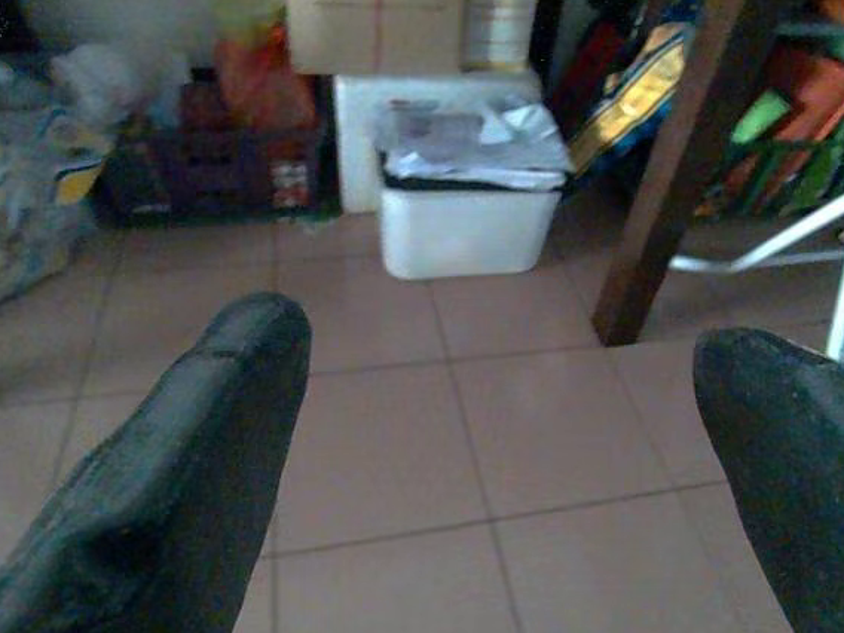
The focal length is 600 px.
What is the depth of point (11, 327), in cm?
90.2
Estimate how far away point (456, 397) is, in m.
0.898
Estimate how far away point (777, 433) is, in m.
0.076
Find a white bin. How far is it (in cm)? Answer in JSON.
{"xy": [439, 234], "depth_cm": 98.3}
